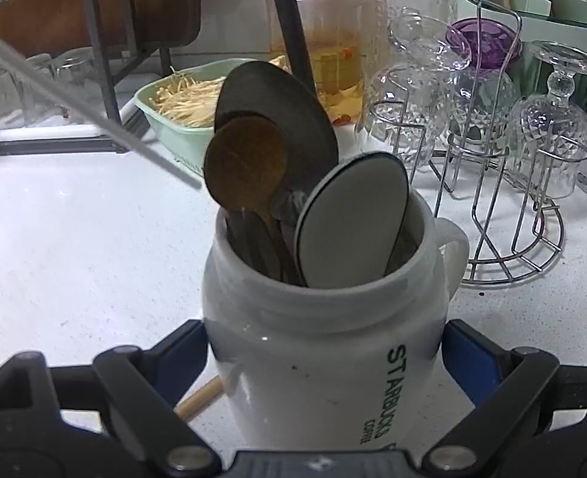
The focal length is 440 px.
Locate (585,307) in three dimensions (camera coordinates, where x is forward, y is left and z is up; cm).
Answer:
(25.3, -19.6, -4.9)

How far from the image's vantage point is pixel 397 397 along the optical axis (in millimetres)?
121

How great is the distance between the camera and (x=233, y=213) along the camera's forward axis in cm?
12.3

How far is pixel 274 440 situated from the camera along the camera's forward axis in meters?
0.135

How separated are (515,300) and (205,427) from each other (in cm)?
20.5

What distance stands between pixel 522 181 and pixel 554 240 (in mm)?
55

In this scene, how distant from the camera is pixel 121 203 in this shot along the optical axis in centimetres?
36.2

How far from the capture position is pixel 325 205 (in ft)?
0.351

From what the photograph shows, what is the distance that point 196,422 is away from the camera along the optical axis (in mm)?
214

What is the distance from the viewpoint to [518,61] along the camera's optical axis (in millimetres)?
275

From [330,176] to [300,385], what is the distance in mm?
53

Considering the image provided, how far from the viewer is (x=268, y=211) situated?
0.397 ft

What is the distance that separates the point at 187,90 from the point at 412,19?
0.212m

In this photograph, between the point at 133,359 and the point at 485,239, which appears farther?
the point at 485,239

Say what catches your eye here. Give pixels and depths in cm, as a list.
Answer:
- grey-faced spoon [352, 220]: 11.3 cm
- black ladle [277, 113]: 10.5 cm
- white mug [321, 331]: 10.4 cm
- brown spoon [245, 165]: 11.0 cm

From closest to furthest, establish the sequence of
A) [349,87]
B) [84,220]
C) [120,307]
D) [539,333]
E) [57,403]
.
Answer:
[57,403], [539,333], [120,307], [84,220], [349,87]

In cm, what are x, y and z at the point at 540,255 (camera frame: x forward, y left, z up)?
(29.2, -18.1, -1.4)

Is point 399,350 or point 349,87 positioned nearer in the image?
point 399,350
